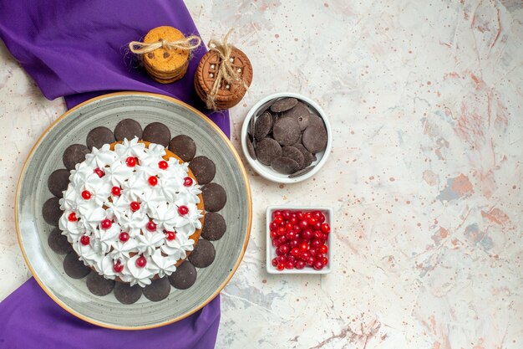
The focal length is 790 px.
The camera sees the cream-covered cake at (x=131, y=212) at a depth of 786 millimetres.
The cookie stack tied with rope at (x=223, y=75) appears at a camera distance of 863 millimetres.
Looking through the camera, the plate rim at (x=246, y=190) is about 904 millimetres away.
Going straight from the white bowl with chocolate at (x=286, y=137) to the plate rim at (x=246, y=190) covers 81 millimetres.
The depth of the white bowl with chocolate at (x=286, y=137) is 930 millimetres.
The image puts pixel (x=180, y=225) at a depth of 806 millimetres.
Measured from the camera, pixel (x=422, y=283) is 990 millimetres away.
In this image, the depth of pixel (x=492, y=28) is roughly 1003 millimetres.
